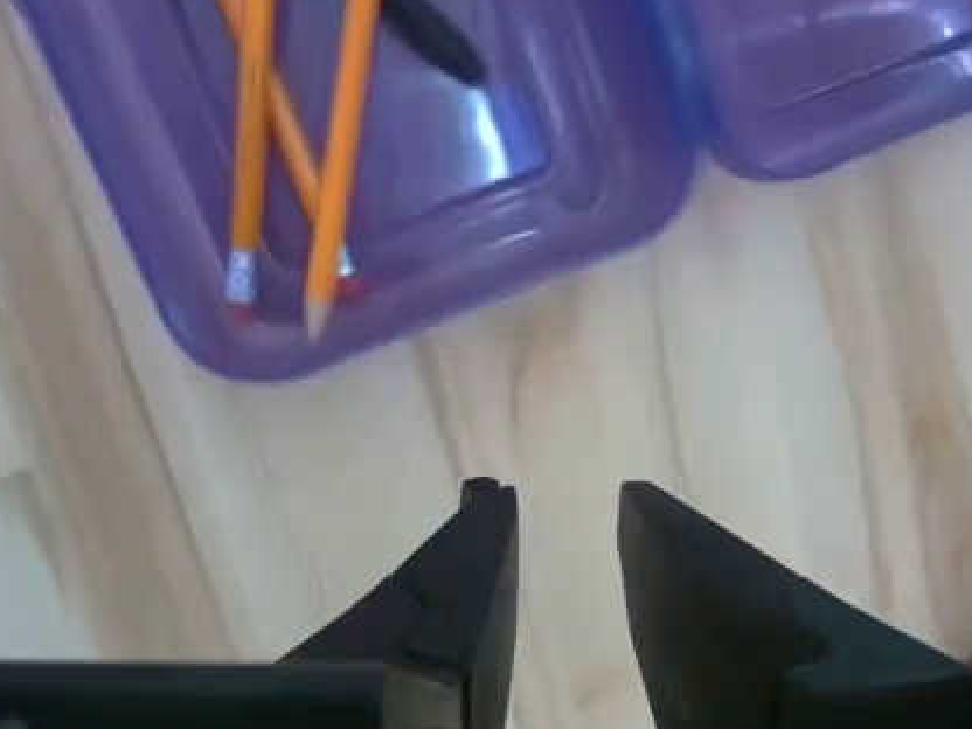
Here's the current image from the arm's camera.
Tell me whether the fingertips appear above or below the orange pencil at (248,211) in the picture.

Below.

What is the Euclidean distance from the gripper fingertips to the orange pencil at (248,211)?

Approx. 14 cm.

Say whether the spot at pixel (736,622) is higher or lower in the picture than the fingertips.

Lower.

